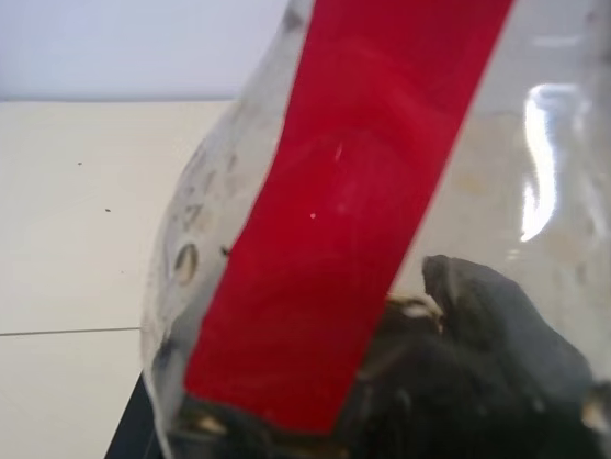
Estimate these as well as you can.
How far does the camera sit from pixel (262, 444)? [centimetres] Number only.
6.4
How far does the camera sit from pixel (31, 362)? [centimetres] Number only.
22.8
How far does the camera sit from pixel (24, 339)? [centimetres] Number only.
24.1
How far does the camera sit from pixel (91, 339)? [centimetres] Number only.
24.1
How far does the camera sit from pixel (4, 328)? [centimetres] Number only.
24.8
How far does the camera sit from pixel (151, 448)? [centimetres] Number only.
6.1
